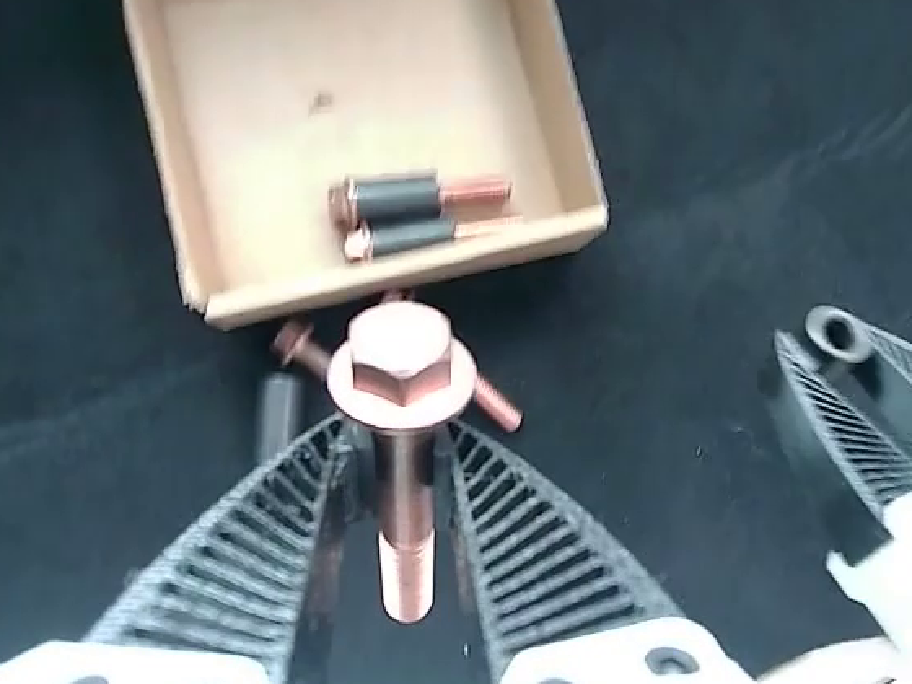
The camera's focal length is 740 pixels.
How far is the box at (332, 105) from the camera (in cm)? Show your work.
Real size ≈ 15.9 cm
Edge pixels: (154, 143), (567, 57)
Size in pixels = √((567 − 154)² + (143 − 57)²) = 422 px
Distance = focal length × real size ÷ size in pixels = 740 × 15.9 ÷ 422 = 27.9 cm
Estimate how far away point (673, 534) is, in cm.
29.9
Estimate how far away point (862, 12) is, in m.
0.355
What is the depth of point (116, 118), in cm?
30.4
